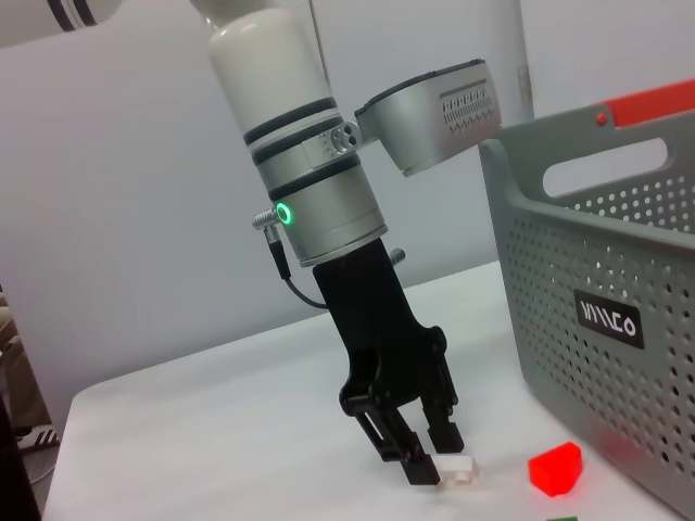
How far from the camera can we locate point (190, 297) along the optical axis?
0.771 meters

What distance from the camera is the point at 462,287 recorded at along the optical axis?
770 mm

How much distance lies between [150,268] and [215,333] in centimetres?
10.9

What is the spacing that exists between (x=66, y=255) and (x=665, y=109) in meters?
0.607

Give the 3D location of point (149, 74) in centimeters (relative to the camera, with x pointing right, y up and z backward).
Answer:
(-21.8, 20.2, -70.7)

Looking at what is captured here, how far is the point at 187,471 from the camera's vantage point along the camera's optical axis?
1.640 feet

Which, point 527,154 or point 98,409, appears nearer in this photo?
point 527,154

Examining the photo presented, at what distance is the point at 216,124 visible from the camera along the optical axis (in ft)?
2.417

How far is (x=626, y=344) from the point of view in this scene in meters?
0.340

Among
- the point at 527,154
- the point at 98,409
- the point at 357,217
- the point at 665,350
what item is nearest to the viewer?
the point at 665,350

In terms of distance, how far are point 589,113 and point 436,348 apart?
0.240 meters

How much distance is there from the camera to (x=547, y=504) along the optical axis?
0.380 meters

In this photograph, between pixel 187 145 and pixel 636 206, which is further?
pixel 187 145

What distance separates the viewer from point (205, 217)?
756 millimetres

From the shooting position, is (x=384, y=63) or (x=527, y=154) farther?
(x=384, y=63)

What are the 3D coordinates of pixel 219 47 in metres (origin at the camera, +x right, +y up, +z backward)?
(-0.074, 0.119, -0.365)

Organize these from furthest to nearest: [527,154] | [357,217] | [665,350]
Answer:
[527,154] → [357,217] → [665,350]

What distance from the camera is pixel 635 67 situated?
77.1 cm

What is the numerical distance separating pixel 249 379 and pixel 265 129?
13.28 inches

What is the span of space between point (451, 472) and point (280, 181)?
21.3 centimetres

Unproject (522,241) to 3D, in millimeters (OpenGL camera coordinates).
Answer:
(108, 14, -422)

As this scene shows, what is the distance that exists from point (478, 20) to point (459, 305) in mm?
343

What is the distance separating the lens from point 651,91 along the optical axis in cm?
52.3
